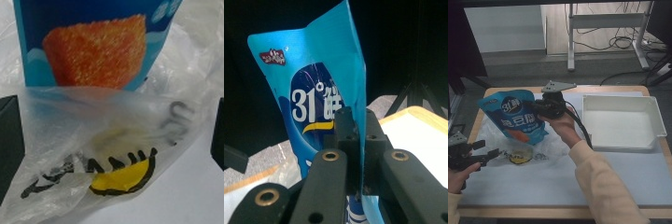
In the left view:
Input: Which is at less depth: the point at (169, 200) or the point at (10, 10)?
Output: the point at (169, 200)
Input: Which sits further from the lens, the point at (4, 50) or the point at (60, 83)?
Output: the point at (4, 50)
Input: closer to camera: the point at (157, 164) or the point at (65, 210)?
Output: the point at (65, 210)
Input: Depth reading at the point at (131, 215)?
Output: 0.208 metres
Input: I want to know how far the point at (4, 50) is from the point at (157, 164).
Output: 0.185 metres
